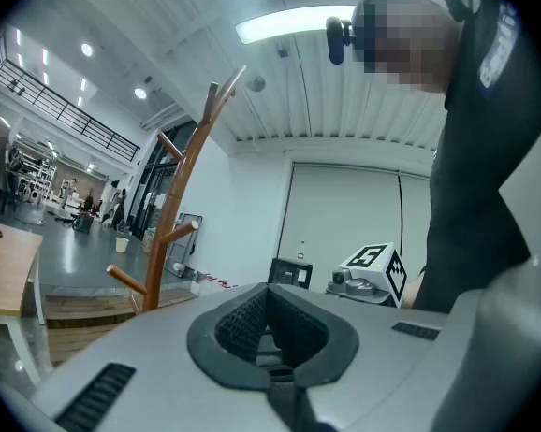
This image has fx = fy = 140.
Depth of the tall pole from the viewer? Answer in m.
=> 0.24 meters
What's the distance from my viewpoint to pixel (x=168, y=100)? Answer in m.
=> 3.02 meters
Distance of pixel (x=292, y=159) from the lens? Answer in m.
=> 2.25 meters
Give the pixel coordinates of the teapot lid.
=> not found
